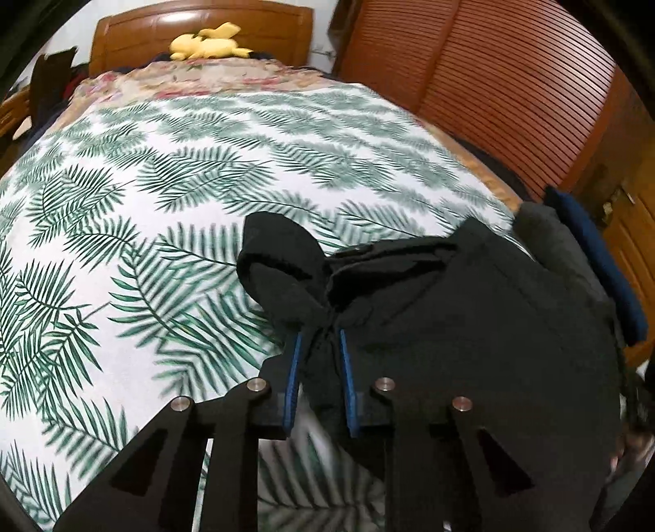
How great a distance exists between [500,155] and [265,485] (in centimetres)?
91.8

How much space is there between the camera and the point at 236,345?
0.160m

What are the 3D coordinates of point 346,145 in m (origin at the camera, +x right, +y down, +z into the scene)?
(0.045, -0.236, 0.420)

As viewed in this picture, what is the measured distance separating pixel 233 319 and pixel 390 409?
132 millimetres

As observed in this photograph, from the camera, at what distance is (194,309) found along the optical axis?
0.167 meters

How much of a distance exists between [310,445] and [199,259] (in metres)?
0.164

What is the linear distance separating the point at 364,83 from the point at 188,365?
54.61 inches

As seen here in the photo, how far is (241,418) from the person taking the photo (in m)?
0.061

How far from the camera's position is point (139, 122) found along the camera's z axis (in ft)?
1.181

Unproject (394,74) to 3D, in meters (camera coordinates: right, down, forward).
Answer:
(0.324, -0.894, 0.834)

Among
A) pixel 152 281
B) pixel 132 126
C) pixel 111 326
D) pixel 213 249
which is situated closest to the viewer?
pixel 111 326

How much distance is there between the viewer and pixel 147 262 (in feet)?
0.588

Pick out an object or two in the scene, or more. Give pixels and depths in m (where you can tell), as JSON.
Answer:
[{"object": "black garment", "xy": [471, 327]}, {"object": "leaf-print bedspread", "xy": [143, 229], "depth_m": 0.199}]

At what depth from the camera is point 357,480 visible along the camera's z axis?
11.5 cm

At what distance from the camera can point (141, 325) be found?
146 millimetres

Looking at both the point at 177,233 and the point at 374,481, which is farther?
the point at 177,233

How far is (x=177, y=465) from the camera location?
0.146ft

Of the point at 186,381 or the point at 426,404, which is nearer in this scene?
the point at 426,404
